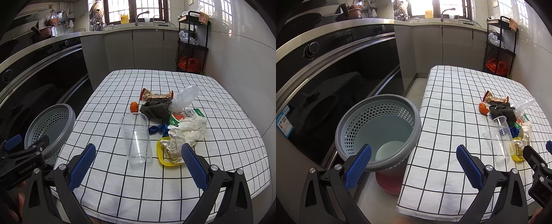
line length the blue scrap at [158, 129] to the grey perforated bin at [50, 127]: 50 cm
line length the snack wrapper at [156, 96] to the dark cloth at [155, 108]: 12 cm
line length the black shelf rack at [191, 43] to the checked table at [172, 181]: 101 cm
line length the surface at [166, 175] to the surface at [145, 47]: 126 cm
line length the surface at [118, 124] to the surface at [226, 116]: 38 cm
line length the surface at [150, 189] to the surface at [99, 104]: 33 cm
